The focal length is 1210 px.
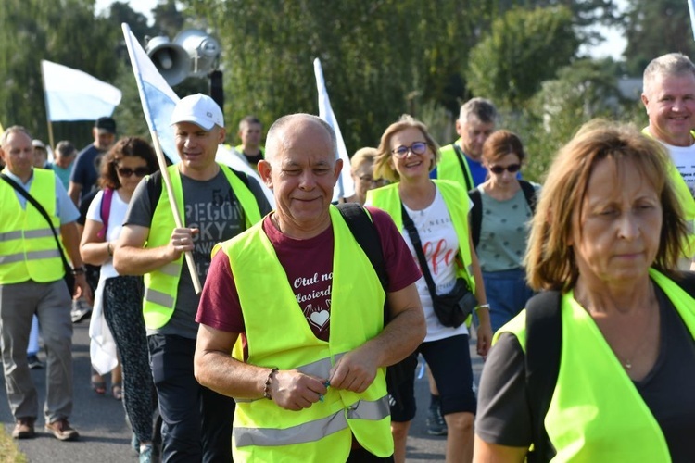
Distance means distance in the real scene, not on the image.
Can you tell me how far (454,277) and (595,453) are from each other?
387cm

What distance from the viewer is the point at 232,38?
2781cm

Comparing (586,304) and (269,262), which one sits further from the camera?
(269,262)

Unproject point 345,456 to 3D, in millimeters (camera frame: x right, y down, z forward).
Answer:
(-7, 713, 3842)

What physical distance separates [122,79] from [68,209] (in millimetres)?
39013

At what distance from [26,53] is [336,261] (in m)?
44.5

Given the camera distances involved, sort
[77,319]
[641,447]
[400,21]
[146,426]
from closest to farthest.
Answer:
[641,447], [146,426], [77,319], [400,21]

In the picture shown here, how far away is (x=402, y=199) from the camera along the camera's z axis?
6.43m

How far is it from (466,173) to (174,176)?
3.26 meters

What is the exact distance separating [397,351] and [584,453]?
4.79 ft

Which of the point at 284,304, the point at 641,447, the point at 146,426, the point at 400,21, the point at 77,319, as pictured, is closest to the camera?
the point at 641,447

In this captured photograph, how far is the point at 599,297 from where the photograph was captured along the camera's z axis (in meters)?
2.69

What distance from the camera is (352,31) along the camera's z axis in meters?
27.8

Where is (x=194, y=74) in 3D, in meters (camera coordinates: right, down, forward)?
(-1.35, -1.38, 10.64)

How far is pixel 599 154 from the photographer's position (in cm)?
266

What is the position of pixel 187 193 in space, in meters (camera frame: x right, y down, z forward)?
(-0.75, -0.18, 5.71)

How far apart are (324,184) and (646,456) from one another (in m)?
1.66

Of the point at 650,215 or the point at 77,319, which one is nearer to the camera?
the point at 650,215

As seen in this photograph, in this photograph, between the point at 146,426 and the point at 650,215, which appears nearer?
the point at 650,215

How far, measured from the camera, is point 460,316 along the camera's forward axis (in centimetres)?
611

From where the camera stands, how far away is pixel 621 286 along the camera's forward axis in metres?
2.66

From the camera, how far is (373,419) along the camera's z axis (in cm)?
392

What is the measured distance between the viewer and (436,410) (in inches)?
324
